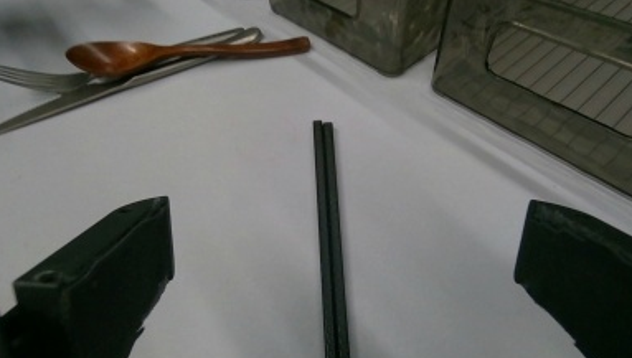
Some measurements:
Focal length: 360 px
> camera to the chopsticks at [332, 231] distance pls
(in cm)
18.2
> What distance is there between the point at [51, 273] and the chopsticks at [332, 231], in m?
0.137
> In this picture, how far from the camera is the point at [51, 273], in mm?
55
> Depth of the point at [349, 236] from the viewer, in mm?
182
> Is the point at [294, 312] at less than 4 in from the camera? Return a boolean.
false
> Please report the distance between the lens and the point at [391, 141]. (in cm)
21.8
